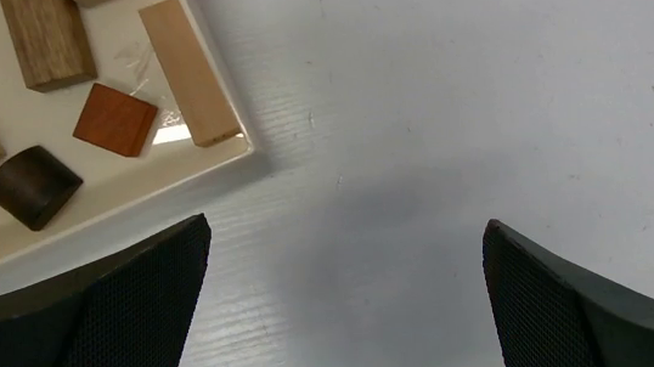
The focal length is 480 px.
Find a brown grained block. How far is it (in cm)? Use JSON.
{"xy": [44, 24], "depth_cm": 23.6}
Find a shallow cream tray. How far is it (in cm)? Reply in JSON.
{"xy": [234, 150], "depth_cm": 26.6}
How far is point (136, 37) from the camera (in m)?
0.260
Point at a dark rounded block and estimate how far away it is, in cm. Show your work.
Position in the image: (33, 186)
Edge pixels: (10, 211), (55, 157)
Size in pixels = sqrt((55 - 10)^2 + (211 - 157)^2) = 70 px
Physical size ≈ 3.3 cm
Depth = focal length * physical size / size in pixels = 480 * 3.3 / 70 = 22.6 cm
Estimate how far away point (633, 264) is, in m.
0.294
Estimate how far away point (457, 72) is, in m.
0.281
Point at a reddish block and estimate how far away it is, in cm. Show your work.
Position in the image: (116, 118)
Edge pixels: (108, 150), (130, 95)
Size in pixels = sqrt((130 - 108)^2 + (150 - 95)^2) = 59 px
Physical size ≈ 3.0 cm
Depth = focal length * physical size / size in pixels = 480 * 3.0 / 59 = 24.4 cm
